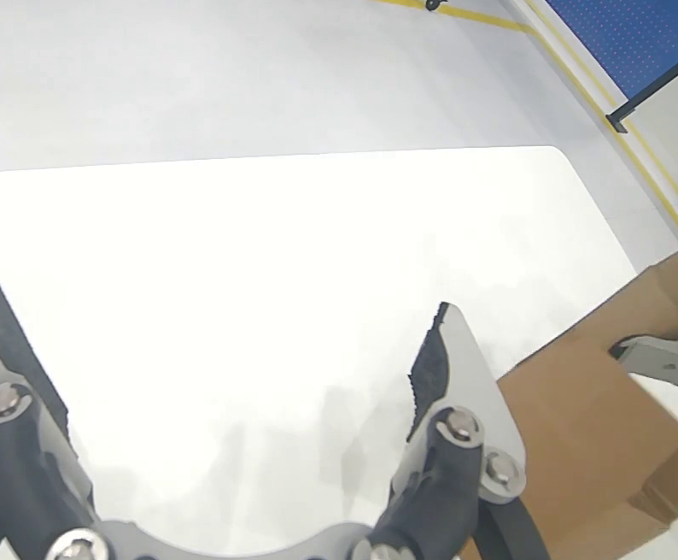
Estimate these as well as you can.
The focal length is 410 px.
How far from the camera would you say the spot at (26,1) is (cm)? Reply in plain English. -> 106.7 centimetres.
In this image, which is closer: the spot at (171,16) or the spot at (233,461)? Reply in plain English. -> That would be the spot at (233,461).
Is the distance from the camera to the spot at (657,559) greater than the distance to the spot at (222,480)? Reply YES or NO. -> YES
